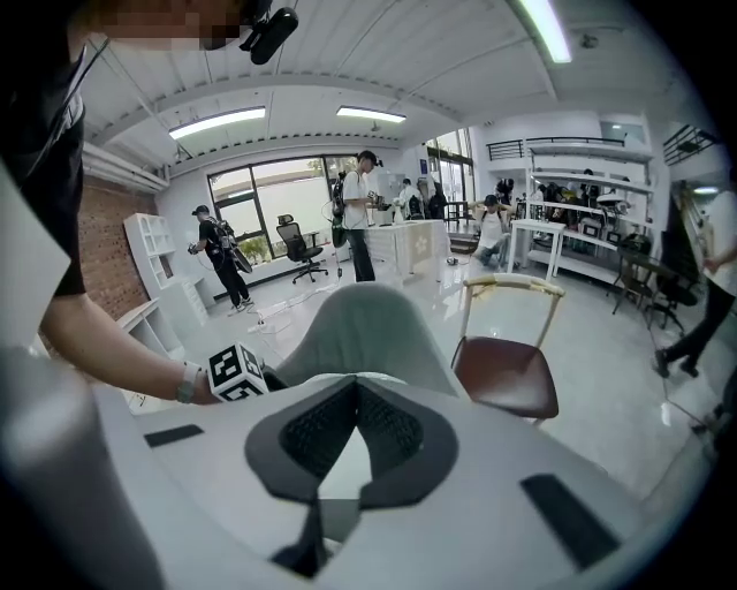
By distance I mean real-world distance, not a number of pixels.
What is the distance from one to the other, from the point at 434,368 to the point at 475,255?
2.611m

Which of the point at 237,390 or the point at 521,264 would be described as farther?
the point at 521,264

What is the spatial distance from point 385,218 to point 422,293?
2527mm

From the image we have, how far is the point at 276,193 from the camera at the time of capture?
3135 millimetres

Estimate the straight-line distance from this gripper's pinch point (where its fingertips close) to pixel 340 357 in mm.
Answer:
399

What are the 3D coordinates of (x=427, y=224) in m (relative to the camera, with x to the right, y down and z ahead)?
(0.690, -0.737, 1.665)

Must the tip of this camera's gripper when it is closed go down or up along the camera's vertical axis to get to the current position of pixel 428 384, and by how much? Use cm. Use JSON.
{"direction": "down", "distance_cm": 14.1}

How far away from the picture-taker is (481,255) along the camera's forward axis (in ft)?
7.348

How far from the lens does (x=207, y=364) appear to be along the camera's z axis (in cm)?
21.1

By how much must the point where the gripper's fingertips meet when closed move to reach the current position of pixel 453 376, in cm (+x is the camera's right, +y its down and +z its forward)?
(19.5, 11.3, 20.8)

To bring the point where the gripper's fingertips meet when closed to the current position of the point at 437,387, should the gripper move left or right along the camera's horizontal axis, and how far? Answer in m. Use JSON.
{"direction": "right", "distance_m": 0.165}

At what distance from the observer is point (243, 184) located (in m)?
2.750

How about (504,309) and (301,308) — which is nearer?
(504,309)

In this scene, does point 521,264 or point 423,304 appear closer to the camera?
point 423,304

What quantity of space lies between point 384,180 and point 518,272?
317.7 cm

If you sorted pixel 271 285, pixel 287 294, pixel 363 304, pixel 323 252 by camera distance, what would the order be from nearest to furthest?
pixel 363 304 < pixel 287 294 < pixel 271 285 < pixel 323 252

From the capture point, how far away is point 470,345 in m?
0.633

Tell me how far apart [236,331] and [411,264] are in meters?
2.122

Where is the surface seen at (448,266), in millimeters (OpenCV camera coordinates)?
(1331, -435, 2472)

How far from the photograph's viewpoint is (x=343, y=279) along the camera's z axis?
106.07 inches

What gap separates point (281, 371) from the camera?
1.374 feet

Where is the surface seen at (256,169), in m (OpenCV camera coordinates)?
(-2.116, -2.534, 2.757)

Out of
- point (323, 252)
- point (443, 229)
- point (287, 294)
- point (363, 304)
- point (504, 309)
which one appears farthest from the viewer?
point (323, 252)

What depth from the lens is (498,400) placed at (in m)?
0.413

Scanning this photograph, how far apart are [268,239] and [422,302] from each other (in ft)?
10.838

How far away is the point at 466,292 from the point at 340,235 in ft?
5.332

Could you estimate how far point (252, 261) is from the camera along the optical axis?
3.327 meters
